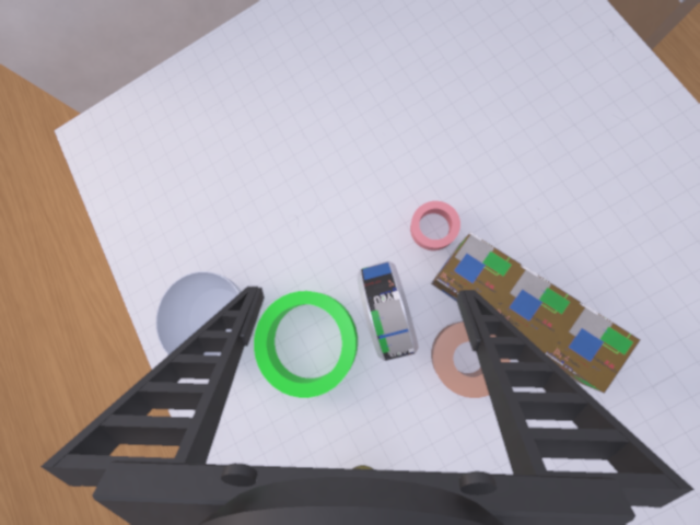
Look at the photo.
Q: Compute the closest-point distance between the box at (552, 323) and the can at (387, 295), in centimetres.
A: 3.1
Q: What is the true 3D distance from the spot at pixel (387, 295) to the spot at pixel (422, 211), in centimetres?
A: 11.3
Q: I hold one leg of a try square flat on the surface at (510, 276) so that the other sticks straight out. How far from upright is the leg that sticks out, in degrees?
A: 0
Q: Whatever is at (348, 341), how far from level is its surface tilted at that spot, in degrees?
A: 0
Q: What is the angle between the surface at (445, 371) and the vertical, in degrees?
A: 90
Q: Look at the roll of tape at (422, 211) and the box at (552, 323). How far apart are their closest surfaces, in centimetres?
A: 0.6
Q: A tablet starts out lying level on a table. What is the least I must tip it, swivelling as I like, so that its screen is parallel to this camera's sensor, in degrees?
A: 11
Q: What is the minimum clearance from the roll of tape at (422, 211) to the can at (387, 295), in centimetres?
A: 3.8
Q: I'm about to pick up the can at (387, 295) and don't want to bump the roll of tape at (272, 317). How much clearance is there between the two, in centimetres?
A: 1.9
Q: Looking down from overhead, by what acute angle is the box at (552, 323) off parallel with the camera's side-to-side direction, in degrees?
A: 36
